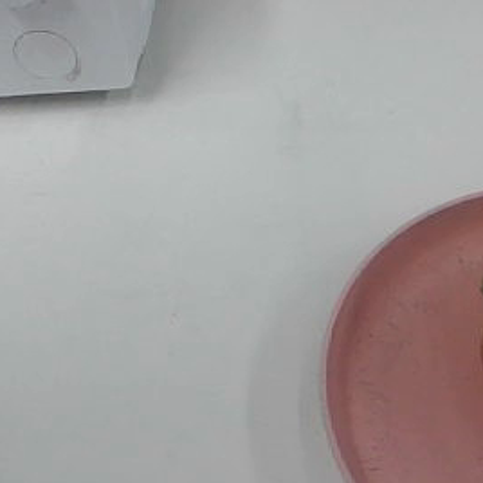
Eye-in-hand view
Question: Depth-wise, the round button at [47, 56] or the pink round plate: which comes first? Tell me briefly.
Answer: It looks like the pink round plate is nearer.

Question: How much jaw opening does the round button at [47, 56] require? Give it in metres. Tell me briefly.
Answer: I'd put it at 0.035 m.

